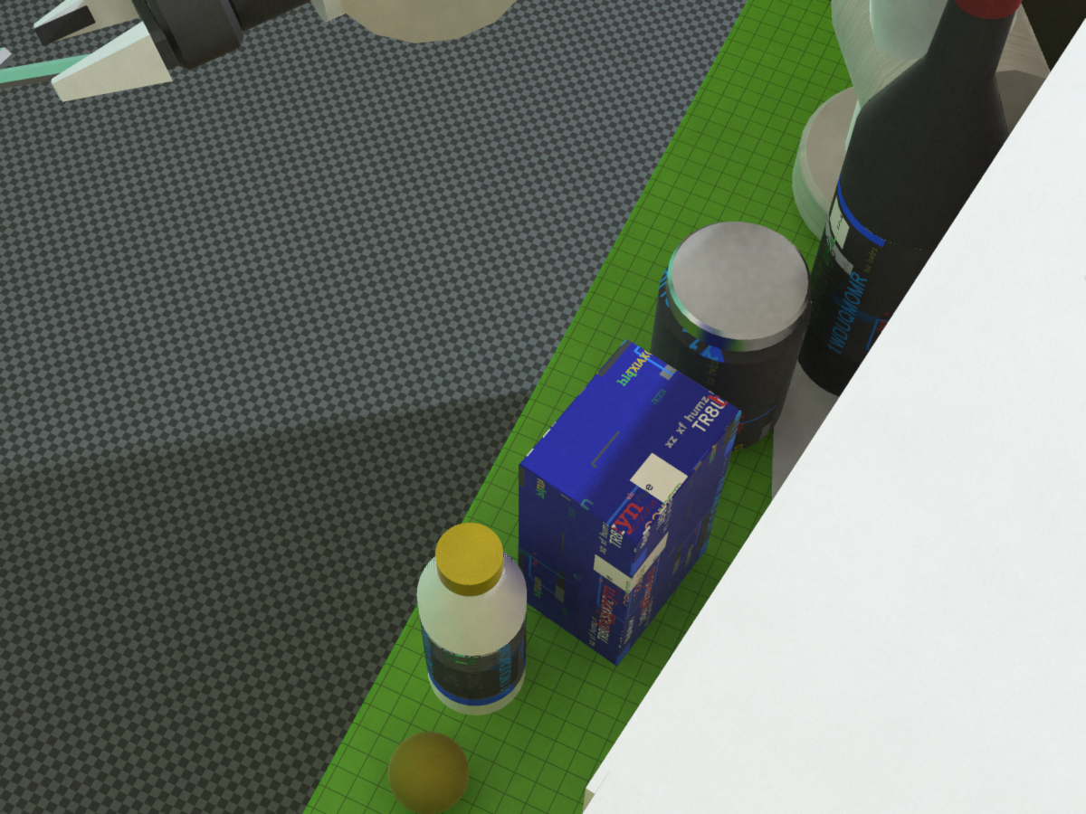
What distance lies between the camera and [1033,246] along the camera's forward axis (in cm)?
57.7

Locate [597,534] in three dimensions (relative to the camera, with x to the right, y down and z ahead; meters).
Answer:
(0.025, 0.058, 0.691)

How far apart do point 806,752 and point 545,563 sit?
294mm

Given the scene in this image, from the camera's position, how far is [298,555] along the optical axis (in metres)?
1.596

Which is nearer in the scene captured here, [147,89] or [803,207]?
[803,207]

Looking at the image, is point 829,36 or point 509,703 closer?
point 509,703

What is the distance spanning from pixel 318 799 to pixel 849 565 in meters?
0.364

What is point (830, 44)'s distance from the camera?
1.023m

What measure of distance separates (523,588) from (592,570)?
0.117 ft

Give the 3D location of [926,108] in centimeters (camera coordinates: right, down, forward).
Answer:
(17.4, -13.6, 69.9)

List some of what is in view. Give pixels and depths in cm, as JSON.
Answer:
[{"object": "ball", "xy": [428, 772], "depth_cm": 73.6}, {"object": "bottle", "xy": [473, 620], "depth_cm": 69.4}]

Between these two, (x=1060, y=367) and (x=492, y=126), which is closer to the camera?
(x=1060, y=367)

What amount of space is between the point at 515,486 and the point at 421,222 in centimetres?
99.8

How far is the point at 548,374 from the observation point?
893 mm

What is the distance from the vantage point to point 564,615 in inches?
31.42

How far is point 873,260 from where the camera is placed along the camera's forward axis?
77.3 centimetres

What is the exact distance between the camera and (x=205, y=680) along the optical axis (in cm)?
152.8

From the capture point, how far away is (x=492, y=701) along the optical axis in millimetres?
777
